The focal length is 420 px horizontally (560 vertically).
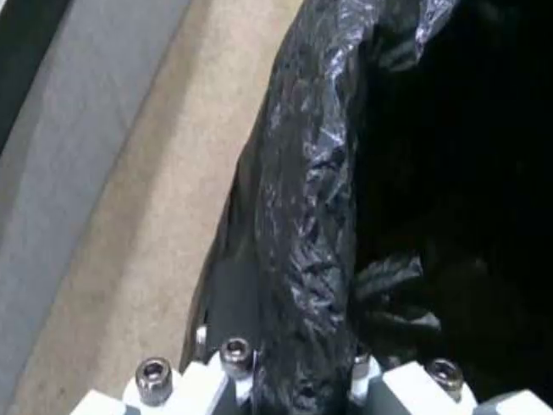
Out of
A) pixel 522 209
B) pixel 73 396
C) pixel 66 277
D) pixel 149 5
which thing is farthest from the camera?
pixel 149 5

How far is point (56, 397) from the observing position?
46.0 centimetres

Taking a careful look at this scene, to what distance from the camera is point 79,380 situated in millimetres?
466

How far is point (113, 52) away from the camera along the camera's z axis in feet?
1.75

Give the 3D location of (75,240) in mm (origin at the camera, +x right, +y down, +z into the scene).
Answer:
(-270, 32, 533)

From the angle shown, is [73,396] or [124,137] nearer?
[73,396]

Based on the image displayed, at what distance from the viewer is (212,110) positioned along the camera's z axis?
602 millimetres

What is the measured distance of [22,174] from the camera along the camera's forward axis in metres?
0.42

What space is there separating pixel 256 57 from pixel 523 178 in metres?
0.48

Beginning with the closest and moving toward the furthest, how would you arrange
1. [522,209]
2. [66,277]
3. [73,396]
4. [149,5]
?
[522,209]
[73,396]
[66,277]
[149,5]

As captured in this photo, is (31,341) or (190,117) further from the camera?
(190,117)

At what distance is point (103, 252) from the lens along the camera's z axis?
1.746 ft

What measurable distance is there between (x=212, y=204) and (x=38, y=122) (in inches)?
8.47

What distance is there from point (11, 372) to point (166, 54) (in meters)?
0.41

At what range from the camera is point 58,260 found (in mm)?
506

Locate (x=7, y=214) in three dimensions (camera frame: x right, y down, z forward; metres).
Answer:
(-0.286, 0.005, 0.413)

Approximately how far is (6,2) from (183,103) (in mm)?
294

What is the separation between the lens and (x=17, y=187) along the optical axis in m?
0.42

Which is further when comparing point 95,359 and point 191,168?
point 191,168

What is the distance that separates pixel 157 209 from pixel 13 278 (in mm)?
185

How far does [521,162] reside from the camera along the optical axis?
0.638ft

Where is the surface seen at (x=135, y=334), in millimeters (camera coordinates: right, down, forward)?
(-169, 115, 479)

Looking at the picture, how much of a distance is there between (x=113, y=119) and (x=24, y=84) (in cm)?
18.2
